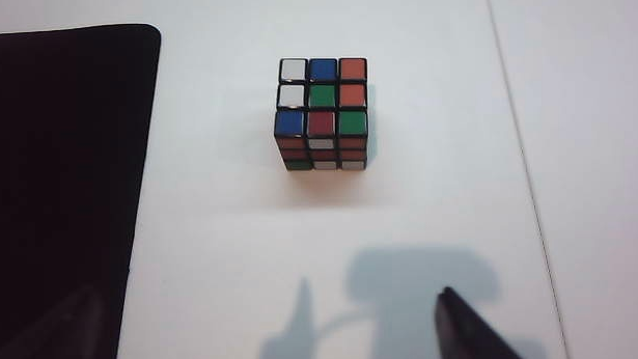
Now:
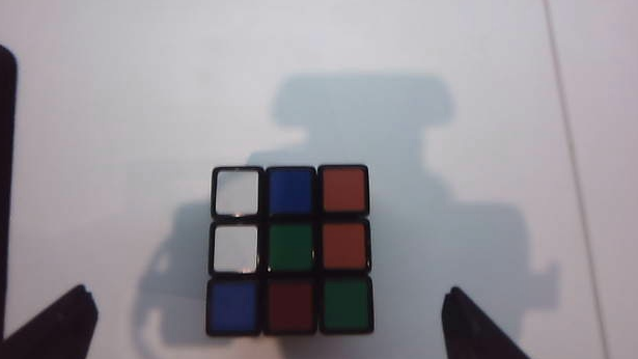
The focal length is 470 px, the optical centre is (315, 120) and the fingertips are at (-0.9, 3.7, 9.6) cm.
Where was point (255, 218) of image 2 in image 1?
[303, 81]
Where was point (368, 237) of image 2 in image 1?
[366, 91]
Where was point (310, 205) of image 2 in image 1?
[334, 76]
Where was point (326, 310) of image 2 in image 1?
[341, 125]
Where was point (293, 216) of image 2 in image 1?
[324, 81]
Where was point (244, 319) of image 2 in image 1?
[296, 128]
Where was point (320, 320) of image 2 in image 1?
[338, 130]
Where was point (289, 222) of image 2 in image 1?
[322, 84]
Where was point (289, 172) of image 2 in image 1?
[322, 61]
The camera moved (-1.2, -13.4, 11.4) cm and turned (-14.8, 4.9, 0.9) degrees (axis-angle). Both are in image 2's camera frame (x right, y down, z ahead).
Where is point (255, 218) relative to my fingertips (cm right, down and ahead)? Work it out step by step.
In image 1: (303, 81)
Lens distortion: small
Corrected for the turn = (303, 81) rotated by (14.8, -4.9, -0.9) degrees = (259, -47)
Shift in y = -47 - 218 = -265 px
Pixels from centre = -47 - 120 = -167 px
Depth = (focal length * move down - pixels from centre * move ahead) / shift = (470 * (-13.4) - (-167) * 11.4) / (-265) = (-6298 - (-1903.8)) / (-265) = -4394.2 / (-265) = 16.6 cm
Right of the camera = (x - centre x) * depth / focal length = (255 - 315) * 16.6 / 470 = -2.1 cm
Down from the camera = (y - centre y) * depth / focal length = (218 - 120) * 16.6 / 470 = 3.5 cm
Offset = (right, down, depth) - fingertips = (-2.1, 3.5, 16.6) - (-0.9, 3.7, 9.6) = (-1.2, -0.2, 7.0) cm
Between the fingers? no
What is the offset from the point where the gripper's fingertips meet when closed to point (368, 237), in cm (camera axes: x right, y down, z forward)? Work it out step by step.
In image 1: (366, 91)
Lens distortion: small
Corrected for the turn = (366, 91) rotated by (14.8, -4.9, -0.9) degrees = (325, -36)
Shift in y = -36 - 237 = -273 px
Pixels from centre = -36 - 120 = -156 px
Depth = (focal length * move down - pixels from centre * move ahead) / shift = (470 * (-13.4) - (-156) * 11.4) / (-273) = (-6298 - (-1778.4)) / (-273) = -4519.6 / (-273) = 16.6 cm
Right of the camera = (x - centre x) * depth / focal length = (368 - 315) * 16.6 / 470 = 1.9 cm
Down from the camera = (y - centre y) * depth / focal length = (237 - 120) * 16.6 / 470 = 4.1 cm
Offset = (right, down, depth) - fingertips = (1.9, 4.1, 16.6) - (-0.9, 3.7, 9.6) = (2.8, 0.4, 7.0) cm
Between the fingers? no
